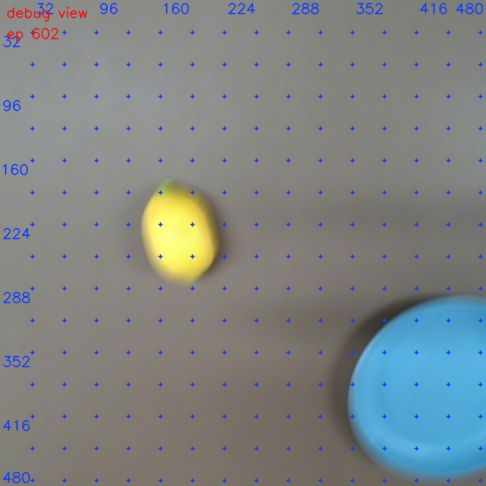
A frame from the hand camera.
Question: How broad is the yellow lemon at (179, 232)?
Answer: 63mm

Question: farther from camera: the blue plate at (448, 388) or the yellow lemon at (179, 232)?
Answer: The blue plate

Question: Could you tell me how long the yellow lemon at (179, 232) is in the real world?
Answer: 94mm

